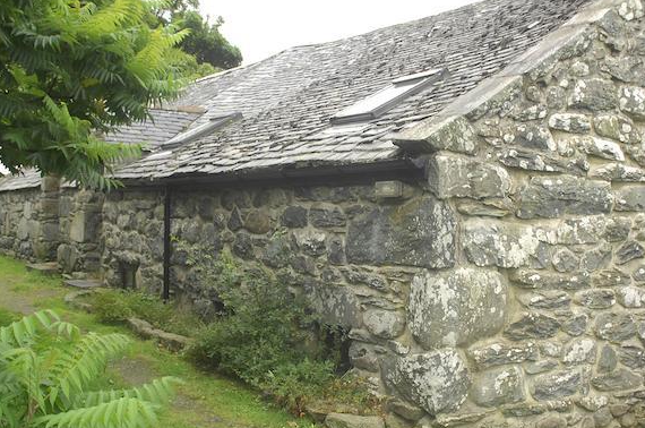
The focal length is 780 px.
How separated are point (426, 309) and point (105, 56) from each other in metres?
3.13

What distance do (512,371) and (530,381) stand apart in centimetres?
26

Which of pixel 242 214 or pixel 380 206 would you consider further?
pixel 242 214

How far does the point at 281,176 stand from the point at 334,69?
522 cm

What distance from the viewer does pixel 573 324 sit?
6.94 metres

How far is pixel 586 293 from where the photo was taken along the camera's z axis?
702 centimetres

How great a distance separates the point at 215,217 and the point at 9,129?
424 cm

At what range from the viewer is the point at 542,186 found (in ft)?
22.1

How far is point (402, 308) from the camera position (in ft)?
21.7

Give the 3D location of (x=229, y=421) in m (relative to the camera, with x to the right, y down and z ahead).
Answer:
(-0.82, 1.85, 7.06)

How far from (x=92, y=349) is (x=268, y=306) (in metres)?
4.38

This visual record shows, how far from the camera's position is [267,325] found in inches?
318

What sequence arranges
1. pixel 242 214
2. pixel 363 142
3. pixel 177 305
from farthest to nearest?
1. pixel 177 305
2. pixel 242 214
3. pixel 363 142

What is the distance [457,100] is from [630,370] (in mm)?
3211

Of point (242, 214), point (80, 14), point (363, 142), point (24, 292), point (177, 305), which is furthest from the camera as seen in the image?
point (24, 292)

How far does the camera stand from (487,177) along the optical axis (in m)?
6.42

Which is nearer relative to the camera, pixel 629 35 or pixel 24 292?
pixel 629 35

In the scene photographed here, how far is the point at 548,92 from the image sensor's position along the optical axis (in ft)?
22.1

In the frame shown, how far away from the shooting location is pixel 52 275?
617 inches

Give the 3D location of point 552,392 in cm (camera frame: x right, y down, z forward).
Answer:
(208, 162, 684)

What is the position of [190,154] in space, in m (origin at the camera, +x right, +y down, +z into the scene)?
(-1.85, -0.85, 11.36)

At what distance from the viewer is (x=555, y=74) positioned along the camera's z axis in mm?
6745
